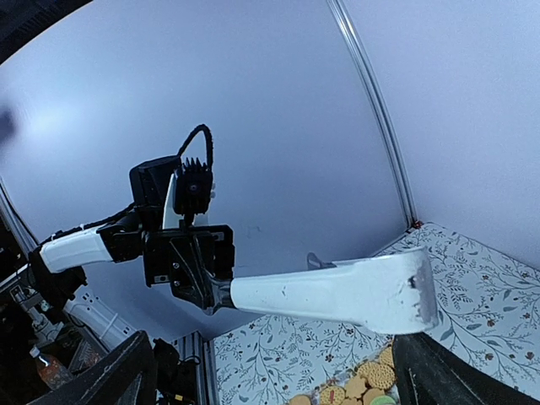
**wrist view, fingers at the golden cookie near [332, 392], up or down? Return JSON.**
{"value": "down"}

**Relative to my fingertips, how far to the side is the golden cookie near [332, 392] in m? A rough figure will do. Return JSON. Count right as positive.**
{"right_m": 0.11}

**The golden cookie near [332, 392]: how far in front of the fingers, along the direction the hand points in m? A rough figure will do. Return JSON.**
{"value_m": 0.17}

